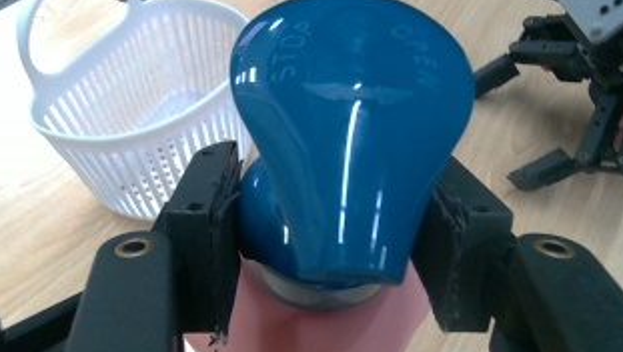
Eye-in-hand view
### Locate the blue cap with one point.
<349, 135>

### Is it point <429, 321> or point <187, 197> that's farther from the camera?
point <429, 321>

